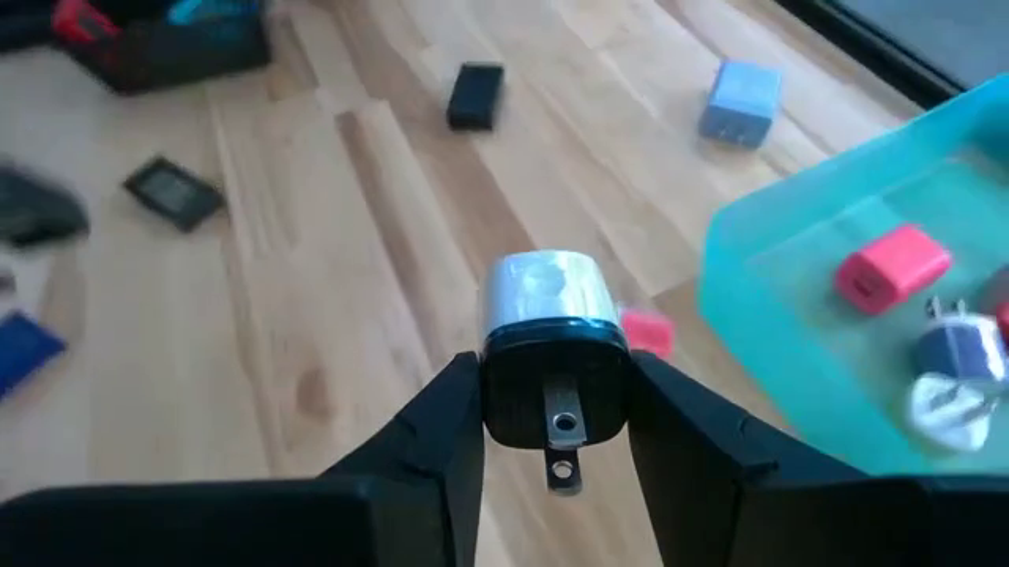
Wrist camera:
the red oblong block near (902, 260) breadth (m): 0.034
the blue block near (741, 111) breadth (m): 0.045
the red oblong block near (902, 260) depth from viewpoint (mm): 269
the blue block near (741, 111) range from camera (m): 0.348
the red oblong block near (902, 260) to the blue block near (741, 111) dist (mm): 142
